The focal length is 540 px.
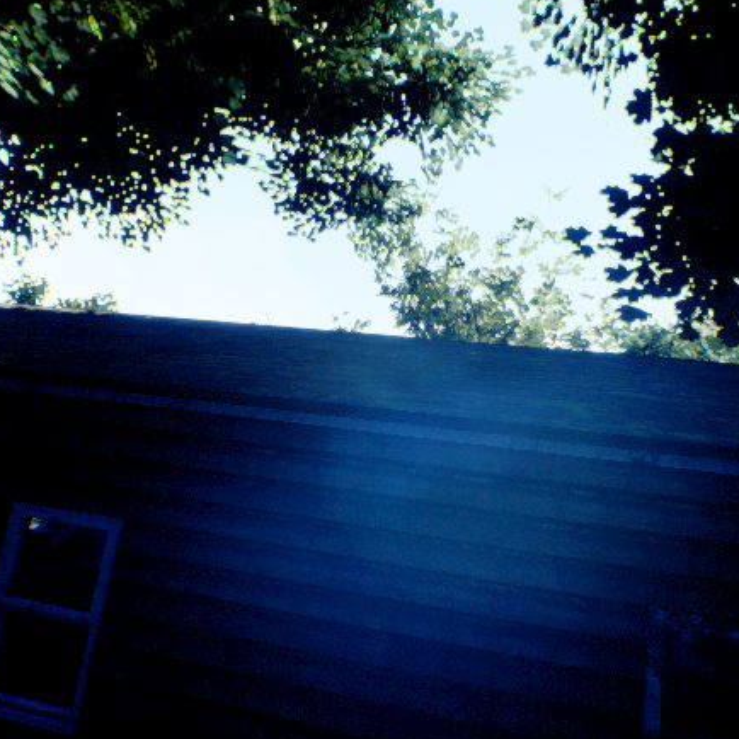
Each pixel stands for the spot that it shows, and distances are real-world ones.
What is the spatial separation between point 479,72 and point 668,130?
22052 millimetres

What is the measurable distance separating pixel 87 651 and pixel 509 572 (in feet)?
10.7

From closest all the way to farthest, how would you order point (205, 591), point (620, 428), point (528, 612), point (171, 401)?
point (620, 428)
point (171, 401)
point (528, 612)
point (205, 591)

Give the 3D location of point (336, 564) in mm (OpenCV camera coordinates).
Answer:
(-238, 1437, 3968)

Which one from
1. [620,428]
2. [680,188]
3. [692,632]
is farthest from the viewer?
[692,632]

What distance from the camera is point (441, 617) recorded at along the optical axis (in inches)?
145

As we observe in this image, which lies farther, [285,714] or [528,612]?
[285,714]

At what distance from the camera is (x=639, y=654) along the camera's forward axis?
3.32 metres

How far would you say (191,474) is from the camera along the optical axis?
444 centimetres

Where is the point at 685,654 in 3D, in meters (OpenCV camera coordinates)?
(7.07, 6.40, 11.37)

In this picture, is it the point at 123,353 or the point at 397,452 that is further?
the point at 123,353

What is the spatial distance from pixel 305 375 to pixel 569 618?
96.0 inches

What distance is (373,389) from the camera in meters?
3.41

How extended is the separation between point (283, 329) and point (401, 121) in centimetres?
1983

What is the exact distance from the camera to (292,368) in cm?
421

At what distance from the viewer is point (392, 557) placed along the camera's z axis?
3.88 meters

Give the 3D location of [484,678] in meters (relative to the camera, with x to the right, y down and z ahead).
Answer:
(0.77, 2.08, 3.52)

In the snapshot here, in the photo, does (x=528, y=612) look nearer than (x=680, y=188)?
Yes

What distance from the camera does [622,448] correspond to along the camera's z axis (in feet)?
8.30

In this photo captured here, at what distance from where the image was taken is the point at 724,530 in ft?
11.0

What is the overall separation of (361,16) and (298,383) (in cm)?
2509

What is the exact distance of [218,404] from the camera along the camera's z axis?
3142 mm

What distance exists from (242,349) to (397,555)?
2.64 metres
